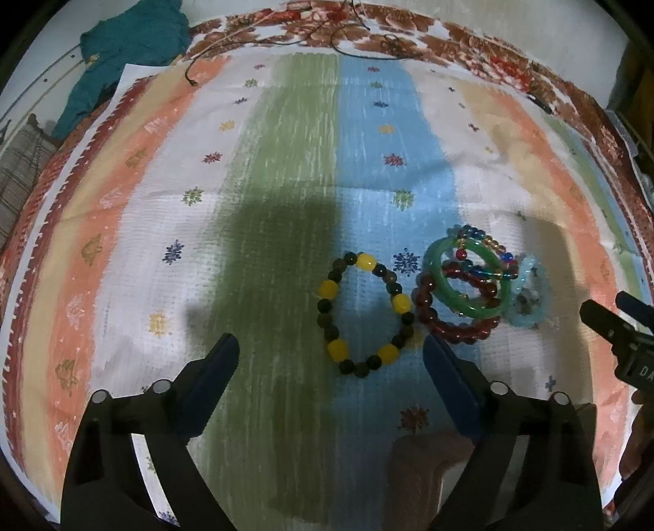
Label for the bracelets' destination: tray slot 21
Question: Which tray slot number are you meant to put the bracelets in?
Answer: Slot 21

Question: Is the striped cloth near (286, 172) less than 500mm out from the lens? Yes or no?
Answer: Yes.

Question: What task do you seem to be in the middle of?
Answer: Sorting or stacking bracelets on a cloth-covered surface.

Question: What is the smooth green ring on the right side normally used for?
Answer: It is worn around the wrist as jewellery.

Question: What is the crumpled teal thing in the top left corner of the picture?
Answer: A piece of fabric

